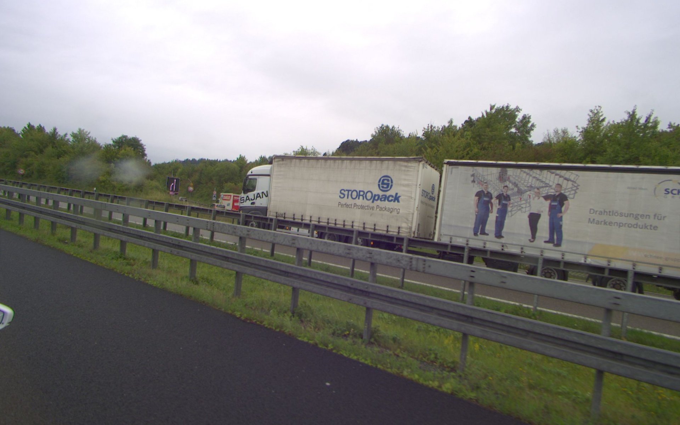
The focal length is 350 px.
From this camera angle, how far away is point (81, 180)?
158 feet

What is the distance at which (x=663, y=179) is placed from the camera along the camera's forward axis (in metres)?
10.1

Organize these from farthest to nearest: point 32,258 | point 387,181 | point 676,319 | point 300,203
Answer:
point 300,203 → point 387,181 → point 32,258 → point 676,319

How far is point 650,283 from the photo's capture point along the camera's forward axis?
5.78 metres

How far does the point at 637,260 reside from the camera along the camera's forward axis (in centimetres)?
1024

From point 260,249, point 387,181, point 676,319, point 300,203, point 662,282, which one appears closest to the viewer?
point 676,319

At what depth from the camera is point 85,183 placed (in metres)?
46.5

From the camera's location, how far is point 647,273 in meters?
5.85

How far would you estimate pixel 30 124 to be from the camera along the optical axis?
242 ft

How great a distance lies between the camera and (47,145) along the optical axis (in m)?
63.9

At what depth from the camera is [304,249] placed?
5.27 metres

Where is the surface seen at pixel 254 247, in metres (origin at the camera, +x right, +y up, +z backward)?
(-2.92, -0.81, -11.68)

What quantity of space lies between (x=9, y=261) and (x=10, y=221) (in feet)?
24.6

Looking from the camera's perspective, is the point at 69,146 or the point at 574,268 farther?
the point at 69,146

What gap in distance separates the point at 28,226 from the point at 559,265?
15338 millimetres

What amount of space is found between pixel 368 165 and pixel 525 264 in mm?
9016

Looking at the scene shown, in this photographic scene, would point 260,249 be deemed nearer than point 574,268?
No

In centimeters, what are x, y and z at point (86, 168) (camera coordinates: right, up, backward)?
(-3240, 654, -4450)

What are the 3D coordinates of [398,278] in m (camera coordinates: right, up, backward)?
(1.43, -1.37, -8.79)

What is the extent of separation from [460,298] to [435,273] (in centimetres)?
374

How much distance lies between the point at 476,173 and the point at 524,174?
5.15 feet

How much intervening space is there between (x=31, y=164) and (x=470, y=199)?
73218mm

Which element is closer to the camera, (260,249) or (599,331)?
(599,331)
